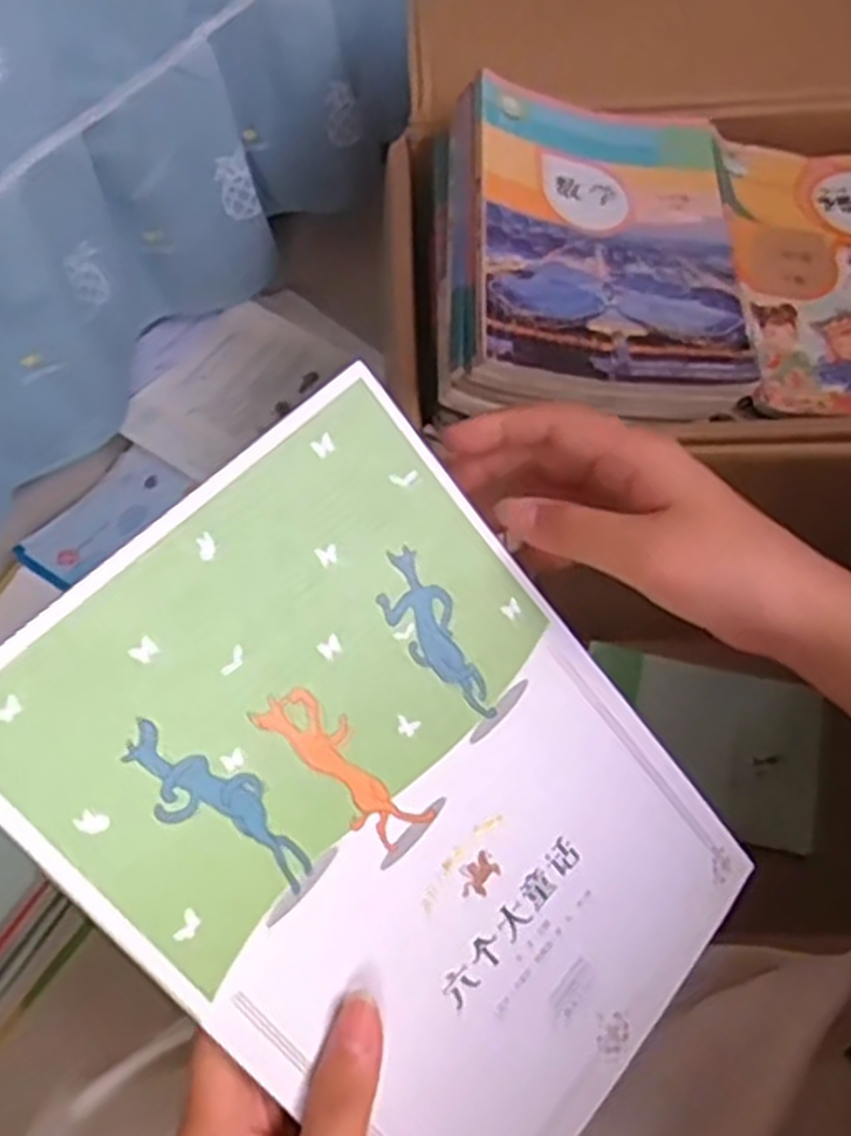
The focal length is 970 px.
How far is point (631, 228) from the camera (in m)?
0.670
